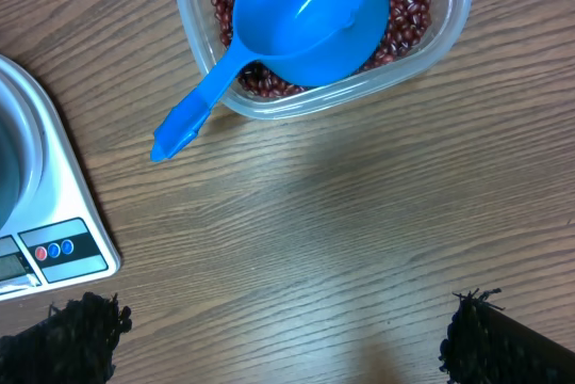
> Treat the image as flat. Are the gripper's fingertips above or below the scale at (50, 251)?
In the image, the gripper's fingertips are below the scale at (50, 251).
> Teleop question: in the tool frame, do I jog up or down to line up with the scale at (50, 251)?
To aim directly at the scale at (50, 251), the end effector must shift, in its own frame, down.
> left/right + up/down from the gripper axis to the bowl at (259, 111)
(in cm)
The horizontal and vertical correction to target the bowl at (259, 111) is 1.8 cm left and 2.8 cm up.
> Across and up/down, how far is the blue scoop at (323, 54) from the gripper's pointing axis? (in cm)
The sideways and vertical offset from the gripper's axis to the blue scoop at (323, 54) is 1.8 cm right and 6.1 cm up.
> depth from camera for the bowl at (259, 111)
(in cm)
The bowl at (259, 111) lies at roughly 21.0 cm from the camera.
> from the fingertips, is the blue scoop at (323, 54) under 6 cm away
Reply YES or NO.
NO.
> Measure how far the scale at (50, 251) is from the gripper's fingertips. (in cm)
The scale at (50, 251) is located 30.5 cm from the end effector's fingertips.
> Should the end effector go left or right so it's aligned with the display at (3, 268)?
In this image, the display at (3, 268) sits on the gripper's left.
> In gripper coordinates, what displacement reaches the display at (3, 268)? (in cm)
The TCP reaches the display at (3, 268) after a tool-frame translation of 26.8 cm left, 12.8 cm down and 18.8 cm forward.
